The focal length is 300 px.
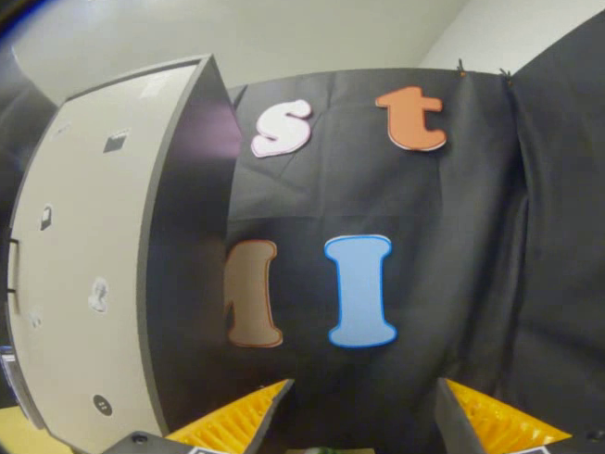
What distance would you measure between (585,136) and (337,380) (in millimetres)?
934

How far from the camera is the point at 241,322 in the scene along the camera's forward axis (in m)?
0.783

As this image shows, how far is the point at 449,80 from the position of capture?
783 millimetres

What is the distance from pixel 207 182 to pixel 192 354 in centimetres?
35.5

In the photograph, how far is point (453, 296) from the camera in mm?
622

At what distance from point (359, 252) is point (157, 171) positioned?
0.517 m

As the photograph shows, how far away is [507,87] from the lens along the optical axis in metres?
0.717

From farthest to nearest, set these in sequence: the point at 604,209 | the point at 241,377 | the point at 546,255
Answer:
the point at 241,377 > the point at 546,255 > the point at 604,209

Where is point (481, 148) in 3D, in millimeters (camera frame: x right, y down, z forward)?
(455, -258, 685)

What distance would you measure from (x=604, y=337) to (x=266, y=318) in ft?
2.626

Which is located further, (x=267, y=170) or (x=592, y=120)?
(x=267, y=170)

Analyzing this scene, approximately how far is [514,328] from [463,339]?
5.57 inches

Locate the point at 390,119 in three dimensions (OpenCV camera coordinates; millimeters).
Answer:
(231, -358, 797)

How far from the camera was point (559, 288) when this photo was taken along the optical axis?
1.546 feet

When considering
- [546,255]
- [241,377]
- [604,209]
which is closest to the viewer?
[604,209]

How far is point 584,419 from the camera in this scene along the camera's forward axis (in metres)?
0.279

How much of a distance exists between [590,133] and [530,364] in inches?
25.99

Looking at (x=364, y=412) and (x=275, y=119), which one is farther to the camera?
(x=275, y=119)

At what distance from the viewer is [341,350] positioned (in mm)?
691

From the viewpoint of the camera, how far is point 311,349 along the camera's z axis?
71.2cm

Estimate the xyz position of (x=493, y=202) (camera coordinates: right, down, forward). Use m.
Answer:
(0.456, -0.083, 0.634)

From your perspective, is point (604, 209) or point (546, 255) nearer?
point (604, 209)

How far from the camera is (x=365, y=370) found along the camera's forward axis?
2.178 ft
